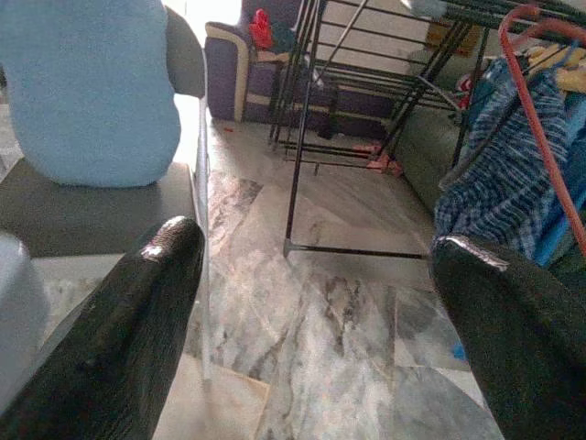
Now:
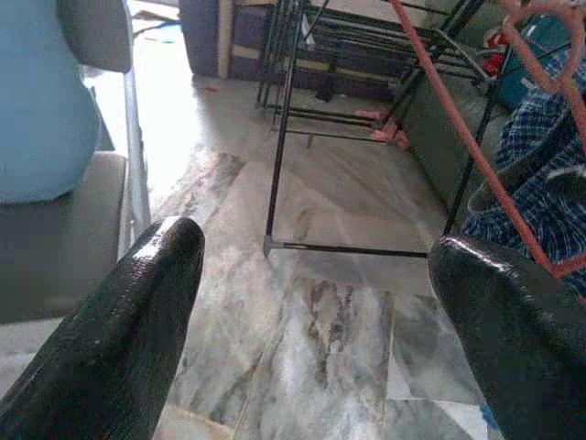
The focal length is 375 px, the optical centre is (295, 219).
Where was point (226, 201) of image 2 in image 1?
[249, 215]
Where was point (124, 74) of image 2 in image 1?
[200, 99]
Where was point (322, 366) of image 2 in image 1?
[339, 340]
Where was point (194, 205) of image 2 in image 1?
[222, 218]
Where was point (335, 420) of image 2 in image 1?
[353, 380]
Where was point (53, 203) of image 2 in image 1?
[145, 188]
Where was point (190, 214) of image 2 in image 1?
[219, 225]
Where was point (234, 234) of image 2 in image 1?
[258, 240]
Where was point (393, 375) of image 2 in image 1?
[398, 348]
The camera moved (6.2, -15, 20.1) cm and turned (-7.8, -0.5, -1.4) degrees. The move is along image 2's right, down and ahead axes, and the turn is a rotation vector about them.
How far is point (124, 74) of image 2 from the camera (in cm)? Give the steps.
In image 1: (200, 99)
Lens distortion: small
With the camera's turn undone = (200, 99) rotated by (7.8, 0.5, 1.4) degrees = (202, 38)
Shift in x = 202 − 124 = 78 px
Pixels from centre = 202 − 295 = -93 px
Depth = (focal length × move right − pixels from centre × move ahead) / shift = (375 × 6.2 − (-93) × 20.1) / 78 = (2325 − (-1869.3)) / 78 = 4194.3 / 78 = 53.8 cm
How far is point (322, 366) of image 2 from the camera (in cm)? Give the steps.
In image 1: (339, 340)
Lens distortion: small
With the camera's turn undone = (339, 340) rotated by (7.8, 0.5, 1.4) degrees = (339, 287)
Shift in y = 287 − 366 = -79 px
Pixels from centre = 287 − 219 = 68 px
Depth = (focal length × move down − pixels from centre × move ahead) / shift = (375 × (-15) − 68 × 20.1) / (-79) = (-5625 − 1366.8) / (-79) = -6991.8 / (-79) = 88.5 cm
